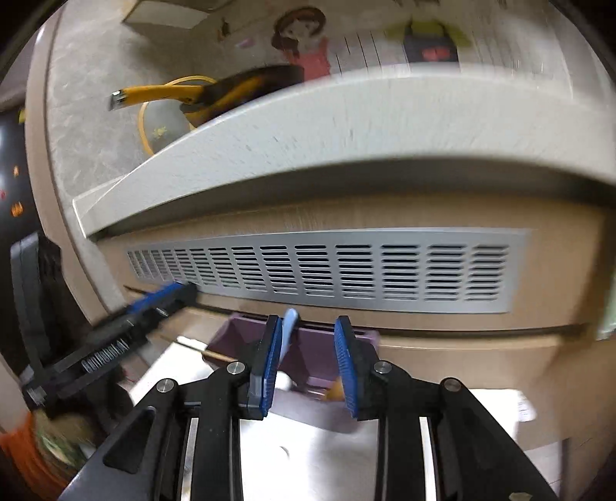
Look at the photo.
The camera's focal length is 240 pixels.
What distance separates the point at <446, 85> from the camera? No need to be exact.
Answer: 8 cm.
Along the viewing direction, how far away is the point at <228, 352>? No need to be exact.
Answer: 28 cm.
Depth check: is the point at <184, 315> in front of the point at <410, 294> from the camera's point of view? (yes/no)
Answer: No.
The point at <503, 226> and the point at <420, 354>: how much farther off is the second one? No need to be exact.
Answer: 9 cm.
